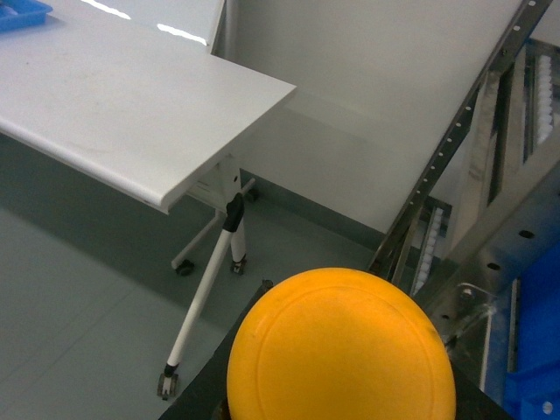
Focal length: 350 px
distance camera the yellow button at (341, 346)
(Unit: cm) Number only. 6.2
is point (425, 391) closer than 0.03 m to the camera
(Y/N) N
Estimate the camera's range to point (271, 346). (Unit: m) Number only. 0.063
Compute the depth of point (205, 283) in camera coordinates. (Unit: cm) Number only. 94.2
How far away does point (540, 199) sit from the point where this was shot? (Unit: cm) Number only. 29.9
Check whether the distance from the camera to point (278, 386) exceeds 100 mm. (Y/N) N
